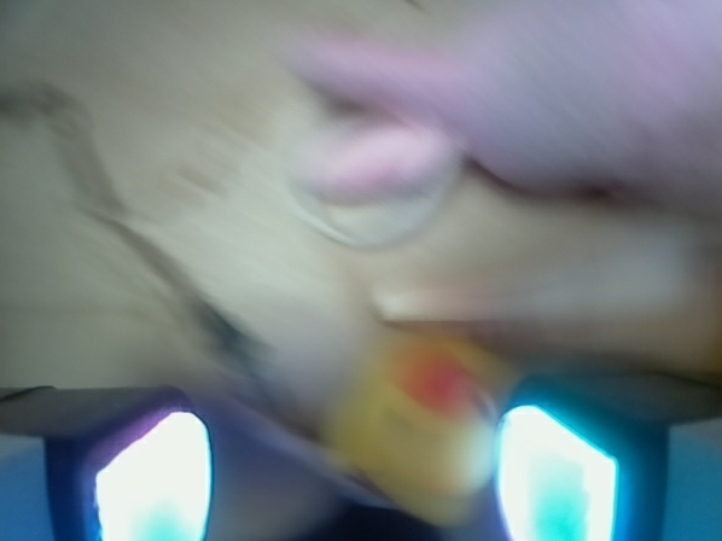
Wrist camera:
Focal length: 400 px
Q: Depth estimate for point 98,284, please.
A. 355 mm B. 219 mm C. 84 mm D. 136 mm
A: C
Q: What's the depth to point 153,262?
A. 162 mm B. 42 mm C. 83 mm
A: C
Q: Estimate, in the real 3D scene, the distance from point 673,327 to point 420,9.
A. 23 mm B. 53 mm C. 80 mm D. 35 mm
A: C
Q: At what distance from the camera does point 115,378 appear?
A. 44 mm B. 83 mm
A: B
